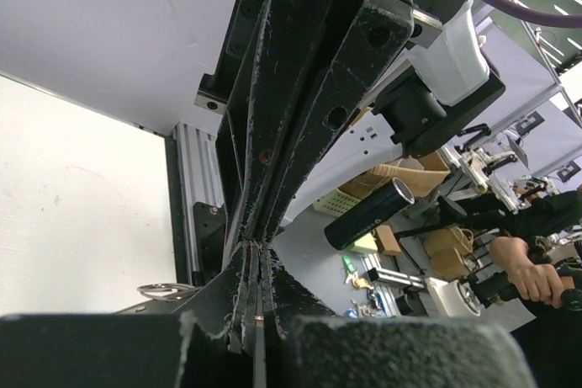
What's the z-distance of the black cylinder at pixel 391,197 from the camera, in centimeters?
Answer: 78.1 cm
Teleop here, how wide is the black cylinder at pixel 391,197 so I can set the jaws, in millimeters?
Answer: 66 mm
